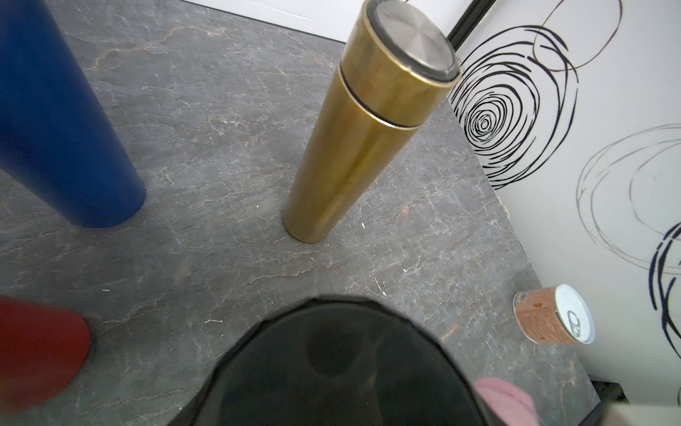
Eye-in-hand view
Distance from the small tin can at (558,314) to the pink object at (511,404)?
About 13.1 cm apart.
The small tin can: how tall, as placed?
It's 6.2 cm tall.
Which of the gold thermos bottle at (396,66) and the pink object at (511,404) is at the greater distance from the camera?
The pink object is the farther one.
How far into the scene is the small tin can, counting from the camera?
I'd say 32.9 cm.
